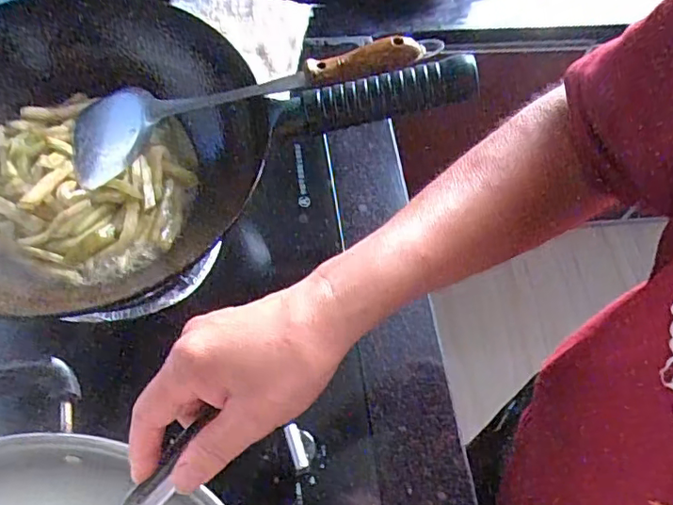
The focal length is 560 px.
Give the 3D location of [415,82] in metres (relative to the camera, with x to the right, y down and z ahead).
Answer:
(0.063, -0.136, 0.453)

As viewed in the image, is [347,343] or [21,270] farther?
[21,270]

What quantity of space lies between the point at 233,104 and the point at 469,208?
28.2 centimetres

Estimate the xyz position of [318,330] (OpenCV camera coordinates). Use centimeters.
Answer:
(-0.9, 3.8, 27.0)

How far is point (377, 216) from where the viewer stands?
0.644 metres

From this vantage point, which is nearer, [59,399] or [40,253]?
[59,399]

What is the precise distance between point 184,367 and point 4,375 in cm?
16.5

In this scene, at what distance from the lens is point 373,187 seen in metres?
0.657

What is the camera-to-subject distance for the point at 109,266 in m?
0.481

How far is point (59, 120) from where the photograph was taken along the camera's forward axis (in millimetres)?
548

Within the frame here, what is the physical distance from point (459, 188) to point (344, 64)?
0.230 m

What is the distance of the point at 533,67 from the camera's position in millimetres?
940

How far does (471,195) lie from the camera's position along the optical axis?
0.991 feet

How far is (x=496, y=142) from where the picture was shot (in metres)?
0.322

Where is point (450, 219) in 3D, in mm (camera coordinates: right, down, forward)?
(60, -17, 295)

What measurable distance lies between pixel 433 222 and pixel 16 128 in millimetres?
442

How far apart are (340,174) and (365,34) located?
252 mm

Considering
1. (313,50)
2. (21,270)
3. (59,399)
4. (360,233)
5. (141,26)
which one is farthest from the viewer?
(313,50)

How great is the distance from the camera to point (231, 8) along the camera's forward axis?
2.547ft

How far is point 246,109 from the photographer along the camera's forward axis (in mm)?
509

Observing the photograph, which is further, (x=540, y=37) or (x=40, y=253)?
(x=540, y=37)

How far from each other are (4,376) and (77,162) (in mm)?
236

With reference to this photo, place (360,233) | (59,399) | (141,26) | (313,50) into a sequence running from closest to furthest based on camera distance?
1. (59,399)
2. (141,26)
3. (360,233)
4. (313,50)
